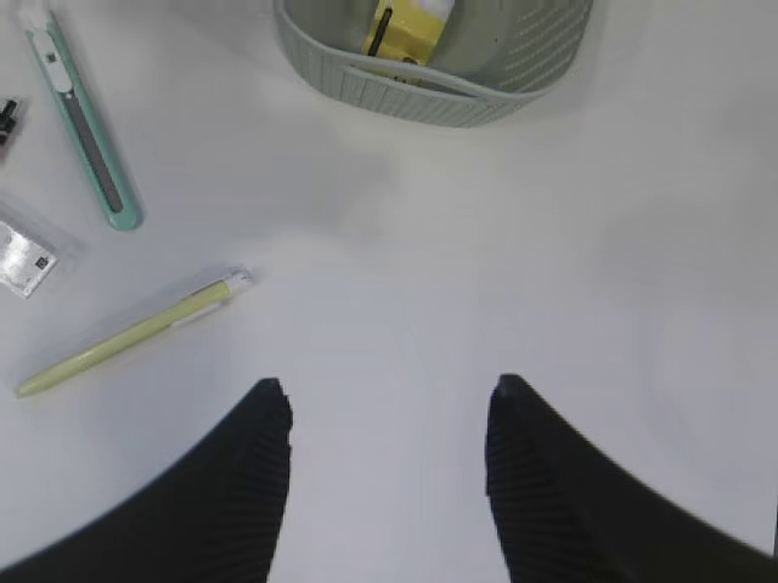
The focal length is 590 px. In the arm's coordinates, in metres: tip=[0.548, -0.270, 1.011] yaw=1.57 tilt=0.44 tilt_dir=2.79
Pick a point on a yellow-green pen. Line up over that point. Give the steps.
Yellow-green pen: pixel (207, 300)
Going straight down, the gripper lands at: (316, 308)
Offset right in the image ~ -0.059 m
Offset up in the image ~ 0.007 m
Image right, in the arm's axes = (cos(yaw), sin(yaw)) = (cos(1.57), sin(1.57)) = (0.001, 1.000)
Image up, in the arm's axes = (-sin(yaw), cos(yaw)) = (-1.000, 0.001)
Move = offset right * image right + offset up * image up = -0.059 * (0.001, 1.000) + 0.007 * (-1.000, 0.001) = (-0.007, -0.059) m
Goal = tip + move = (0.548, -0.270) + (-0.007, -0.059) = (0.541, -0.329) m
Length of the move = sqrt((-0.007)**2 + (-0.059)**2) = 0.059 m
Lined up before moving (within 0.02 m)? 0.059 >= 0.02, so no
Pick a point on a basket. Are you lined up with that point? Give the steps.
Basket: pixel (503, 51)
Going straight down, the gripper lands at: (316, 308)
Offset right in the image ~ 0.116 m
Offset up in the image ~ 0.154 m
Image right, in the arm's axes = (cos(yaw), sin(yaw)) = (cos(1.57), sin(1.57)) = (0.001, 1.000)
Image up, in the arm's axes = (-sin(yaw), cos(yaw)) = (-1.000, 0.001)
Move = offset right * image right + offset up * image up = 0.116 * (0.001, 1.000) + 0.154 * (-1.000, 0.001) = (-0.154, 0.116) m
Goal = tip + move = (0.548, -0.270) + (-0.154, 0.116) = (0.394, -0.154) m
Length of the move = sqrt((-0.154)**2 + 0.116**2) = 0.193 m
Lined up (within 0.02 m)? 0.193 >= 0.02, so no
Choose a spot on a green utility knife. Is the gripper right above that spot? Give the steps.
Green utility knife: pixel (99, 157)
Going straight down, the gripper lands at: (316, 308)
Offset right in the image ~ -0.114 m
Offset up in the image ~ 0.084 m
Image right, in the arm's axes = (cos(yaw), sin(yaw)) = (cos(1.57), sin(1.57)) = (0.001, 1.000)
Image up, in the arm's axes = (-sin(yaw), cos(yaw)) = (-1.000, 0.001)
Move = offset right * image right + offset up * image up = -0.114 * (0.001, 1.000) + 0.084 * (-1.000, 0.001) = (-0.084, -0.114) m
Goal = tip + move = (0.548, -0.270) + (-0.084, -0.114) = (0.464, -0.384) m
Length of the move = sqrt((-0.084)**2 + (-0.114)**2) = 0.142 m
Lined up (within 0.02 m)? 0.142 >= 0.02, so no
